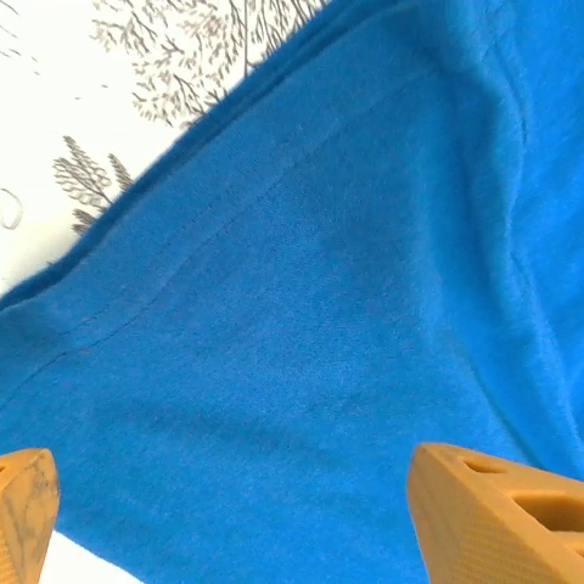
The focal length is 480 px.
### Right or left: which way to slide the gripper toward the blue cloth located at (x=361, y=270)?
Right, judging by the image.

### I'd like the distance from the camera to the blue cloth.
It's 134 millimetres away.

